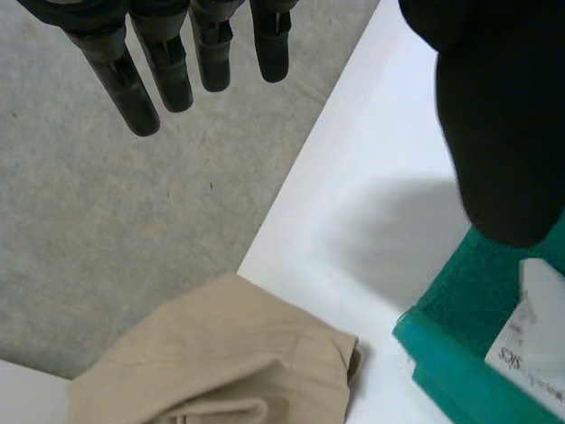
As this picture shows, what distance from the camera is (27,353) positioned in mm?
522

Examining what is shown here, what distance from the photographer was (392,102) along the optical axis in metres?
0.34

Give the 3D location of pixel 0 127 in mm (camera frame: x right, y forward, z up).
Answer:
(-377, 470, 114)

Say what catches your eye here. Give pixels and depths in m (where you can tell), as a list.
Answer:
- beige garment (219, 363): 0.220 m
- white label (535, 341)

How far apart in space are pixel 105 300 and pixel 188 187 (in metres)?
0.21

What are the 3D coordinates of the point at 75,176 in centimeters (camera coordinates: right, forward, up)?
(-29.5, 50.3, 5.0)

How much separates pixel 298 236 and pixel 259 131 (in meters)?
0.23

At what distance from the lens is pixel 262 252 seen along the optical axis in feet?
1.64

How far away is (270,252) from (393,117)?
22.9 centimetres

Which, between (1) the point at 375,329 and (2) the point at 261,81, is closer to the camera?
(1) the point at 375,329

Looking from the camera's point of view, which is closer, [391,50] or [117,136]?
[391,50]

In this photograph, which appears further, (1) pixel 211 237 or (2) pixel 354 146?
(1) pixel 211 237

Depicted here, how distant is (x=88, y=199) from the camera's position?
512 millimetres

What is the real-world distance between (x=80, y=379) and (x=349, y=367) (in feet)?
0.88

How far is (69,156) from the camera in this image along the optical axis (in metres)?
0.50

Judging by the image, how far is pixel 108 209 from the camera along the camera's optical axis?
0.52 m

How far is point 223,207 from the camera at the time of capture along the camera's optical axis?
22.17 inches

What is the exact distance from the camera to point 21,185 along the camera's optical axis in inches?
19.17
